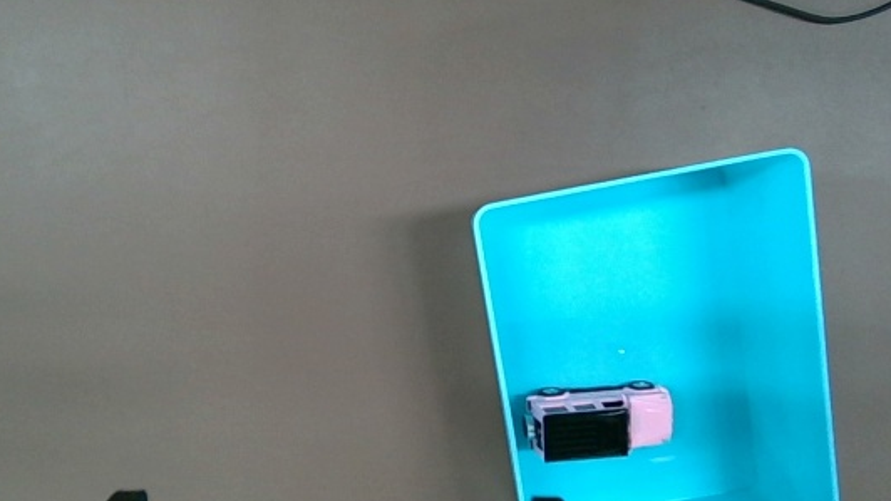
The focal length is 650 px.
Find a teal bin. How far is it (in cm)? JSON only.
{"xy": [672, 278], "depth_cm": 56.9}
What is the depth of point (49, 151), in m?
0.559
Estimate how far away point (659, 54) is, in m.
0.544
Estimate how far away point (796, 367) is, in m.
0.493
